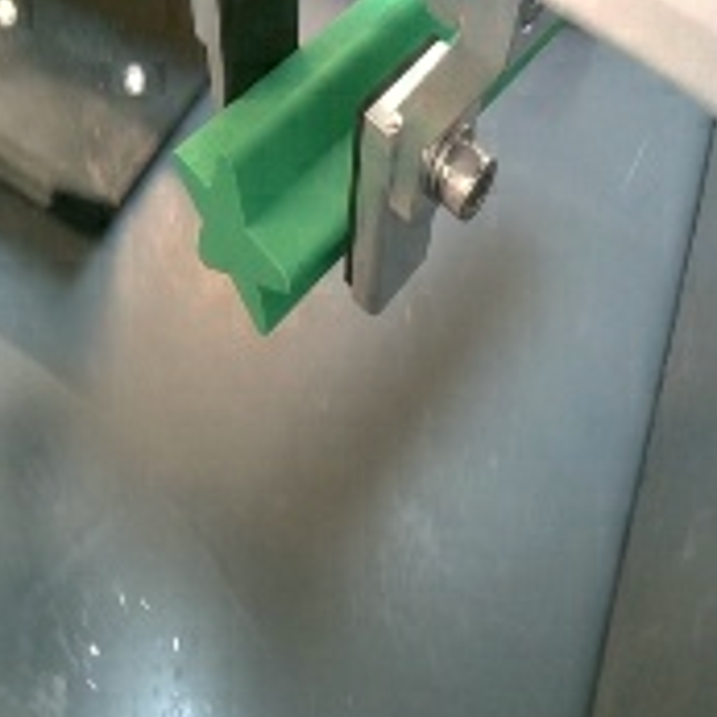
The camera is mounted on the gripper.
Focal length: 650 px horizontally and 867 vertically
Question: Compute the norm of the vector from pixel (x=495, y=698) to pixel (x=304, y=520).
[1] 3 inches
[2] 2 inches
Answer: [1] 3 inches

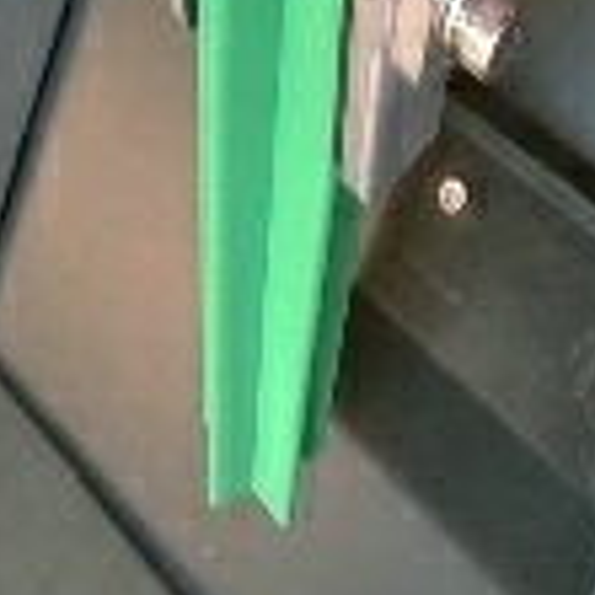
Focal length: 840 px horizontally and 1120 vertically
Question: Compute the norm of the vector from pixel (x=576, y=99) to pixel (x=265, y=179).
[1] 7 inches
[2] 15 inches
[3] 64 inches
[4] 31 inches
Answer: [1] 7 inches

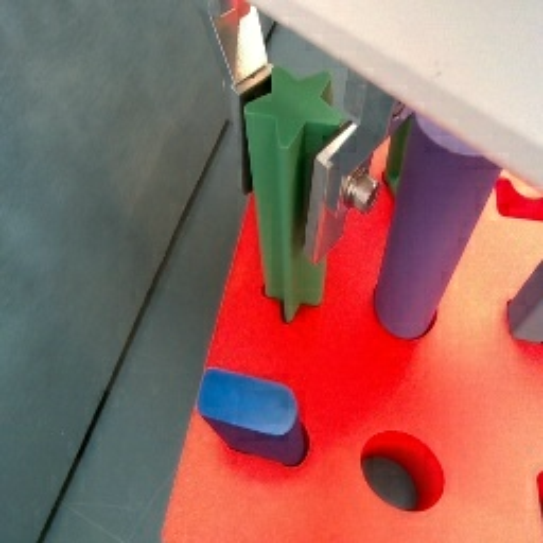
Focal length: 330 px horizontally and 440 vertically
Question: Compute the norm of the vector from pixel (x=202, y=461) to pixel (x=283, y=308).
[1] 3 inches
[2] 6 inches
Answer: [1] 3 inches

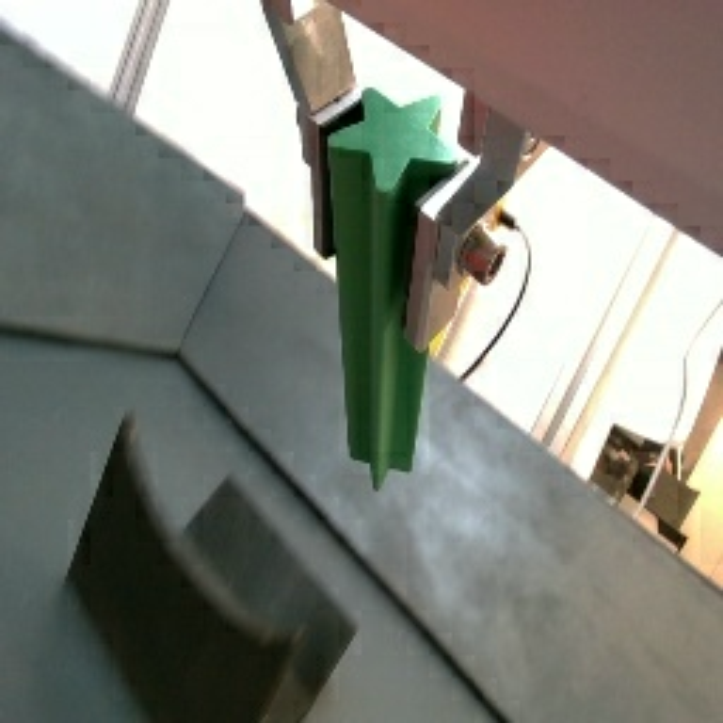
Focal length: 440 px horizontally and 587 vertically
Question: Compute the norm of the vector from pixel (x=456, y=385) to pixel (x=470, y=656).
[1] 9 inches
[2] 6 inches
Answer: [1] 9 inches

